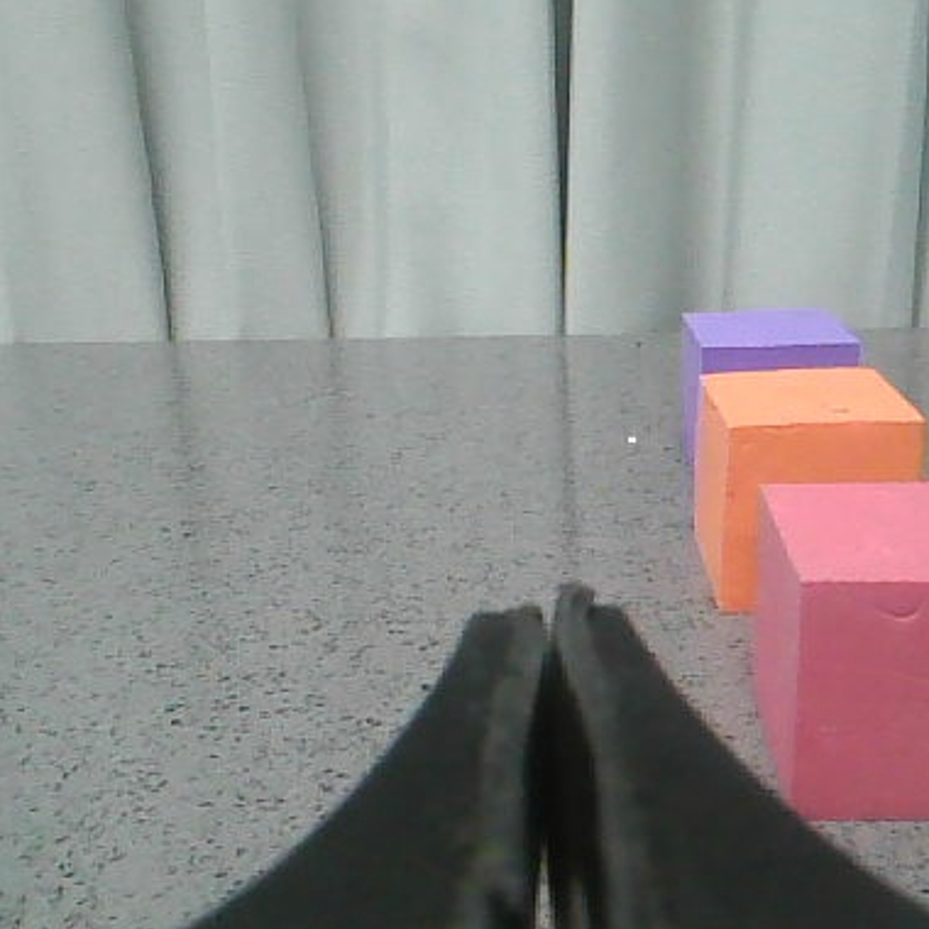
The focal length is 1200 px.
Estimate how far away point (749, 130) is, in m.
0.703
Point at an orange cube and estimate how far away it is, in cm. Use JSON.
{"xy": [805, 426], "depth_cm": 36.0}
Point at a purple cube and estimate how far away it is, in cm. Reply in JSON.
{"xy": [729, 341], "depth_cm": 46.7}
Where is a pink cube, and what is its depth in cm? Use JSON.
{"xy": [915, 612], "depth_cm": 26.0}
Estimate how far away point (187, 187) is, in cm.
73.1
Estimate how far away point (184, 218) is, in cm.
73.6
